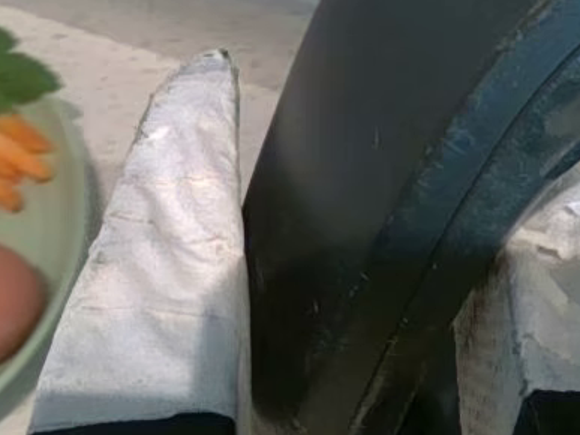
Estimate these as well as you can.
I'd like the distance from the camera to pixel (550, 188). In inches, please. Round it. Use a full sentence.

The distance between the lens and pixel (550, 188) is 4 in.

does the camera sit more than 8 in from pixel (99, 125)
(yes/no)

yes

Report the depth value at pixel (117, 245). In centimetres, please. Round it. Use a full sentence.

From where the picture was taken, pixel (117, 245) is about 10 cm away.

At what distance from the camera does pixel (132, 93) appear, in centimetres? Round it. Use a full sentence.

The distance between the lens and pixel (132, 93) is 41 cm.

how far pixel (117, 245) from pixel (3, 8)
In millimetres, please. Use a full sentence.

The straight-line distance between pixel (117, 245) and pixel (3, 8) is 354 mm.

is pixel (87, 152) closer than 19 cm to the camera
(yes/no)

no

